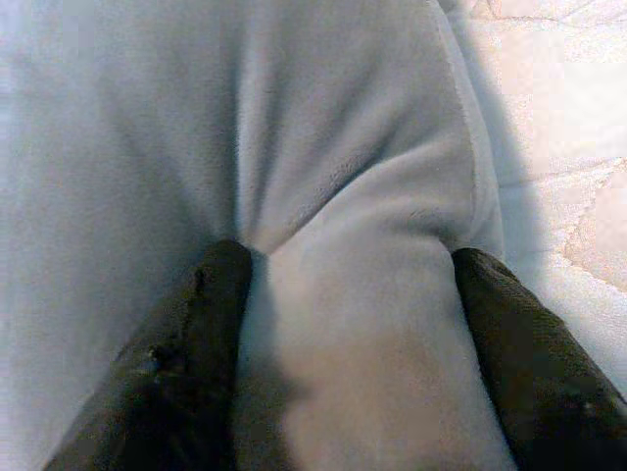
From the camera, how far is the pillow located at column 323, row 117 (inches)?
approximately 3.8 inches

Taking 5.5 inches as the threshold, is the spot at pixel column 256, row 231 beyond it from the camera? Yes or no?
no

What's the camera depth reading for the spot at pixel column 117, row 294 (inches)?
approximately 3.5 inches

